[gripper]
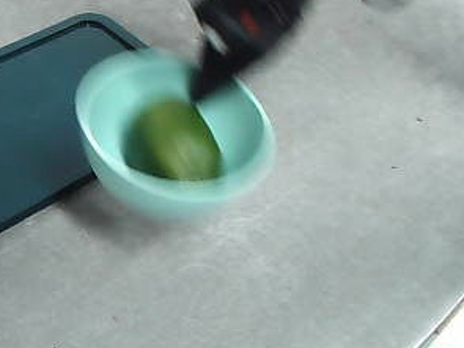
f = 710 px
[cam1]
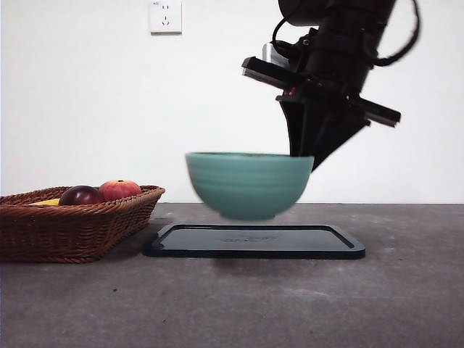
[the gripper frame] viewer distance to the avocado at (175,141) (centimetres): 48.1
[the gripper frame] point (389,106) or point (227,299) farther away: point (389,106)
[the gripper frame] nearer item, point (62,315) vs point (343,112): point (62,315)
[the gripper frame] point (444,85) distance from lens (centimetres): 70.9
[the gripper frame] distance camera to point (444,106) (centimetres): 68.5
